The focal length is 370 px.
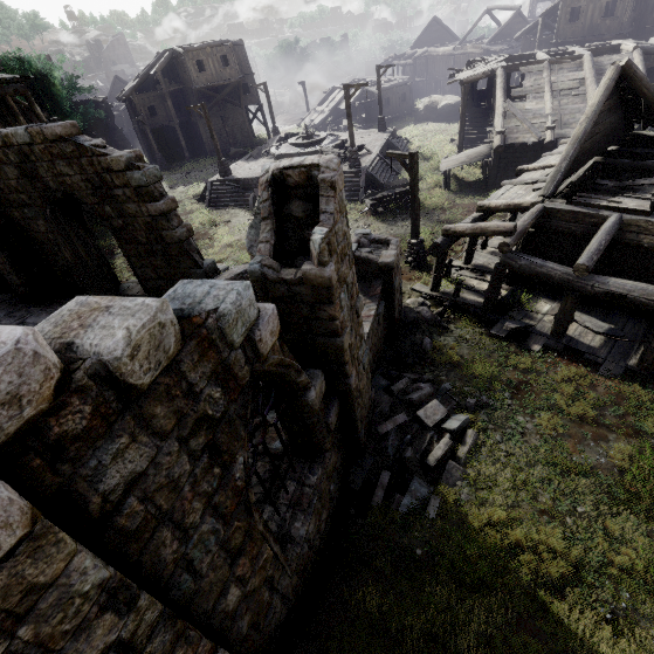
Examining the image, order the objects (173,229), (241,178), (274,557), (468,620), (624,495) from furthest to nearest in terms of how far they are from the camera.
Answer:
(241,178) → (173,229) → (624,495) → (468,620) → (274,557)

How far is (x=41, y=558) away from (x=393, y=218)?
70.7 ft

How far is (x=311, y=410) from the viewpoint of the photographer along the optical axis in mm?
5863

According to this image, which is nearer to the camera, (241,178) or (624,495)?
(624,495)

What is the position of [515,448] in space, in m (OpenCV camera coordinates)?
(4.31, 2.77, 8.32)

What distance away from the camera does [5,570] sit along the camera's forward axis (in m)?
1.62

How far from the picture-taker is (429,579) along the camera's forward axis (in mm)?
6175

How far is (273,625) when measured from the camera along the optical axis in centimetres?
492

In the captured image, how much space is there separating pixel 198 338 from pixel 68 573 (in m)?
1.76

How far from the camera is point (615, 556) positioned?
6.28 m

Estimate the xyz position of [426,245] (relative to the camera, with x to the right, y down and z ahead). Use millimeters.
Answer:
(4818, -3941, 17809)

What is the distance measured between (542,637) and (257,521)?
4.37 meters

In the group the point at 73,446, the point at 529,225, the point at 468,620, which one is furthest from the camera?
the point at 529,225

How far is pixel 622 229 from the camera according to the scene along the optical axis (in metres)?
10.6

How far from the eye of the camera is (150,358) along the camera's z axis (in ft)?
8.69

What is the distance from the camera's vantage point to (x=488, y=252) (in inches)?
636

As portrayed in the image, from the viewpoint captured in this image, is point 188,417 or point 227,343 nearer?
point 188,417

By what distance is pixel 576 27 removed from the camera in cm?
2790

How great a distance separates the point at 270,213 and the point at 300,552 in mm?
5222

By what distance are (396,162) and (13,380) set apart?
32.0 meters

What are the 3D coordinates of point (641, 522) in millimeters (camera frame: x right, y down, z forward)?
(5857, 3629, 6669)

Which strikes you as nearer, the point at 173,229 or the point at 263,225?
the point at 263,225

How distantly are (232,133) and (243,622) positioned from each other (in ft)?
148
